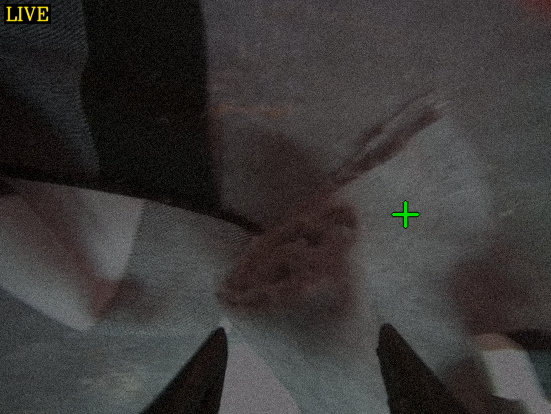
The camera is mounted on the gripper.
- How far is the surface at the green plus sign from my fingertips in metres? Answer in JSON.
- {"answer_m": 0.180}
